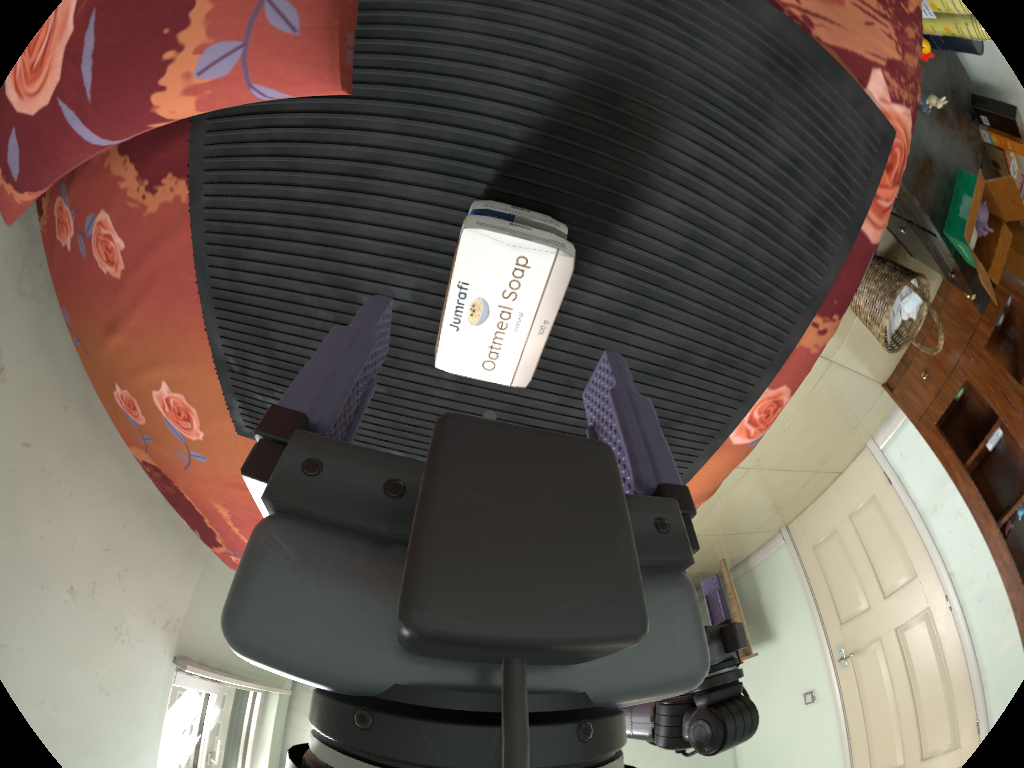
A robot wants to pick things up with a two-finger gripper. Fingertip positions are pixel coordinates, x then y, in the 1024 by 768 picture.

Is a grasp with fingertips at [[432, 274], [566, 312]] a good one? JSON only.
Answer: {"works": true}

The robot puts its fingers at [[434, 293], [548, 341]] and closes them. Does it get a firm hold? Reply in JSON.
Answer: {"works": true}

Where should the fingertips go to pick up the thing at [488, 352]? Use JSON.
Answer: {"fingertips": [[435, 278], [564, 311]]}

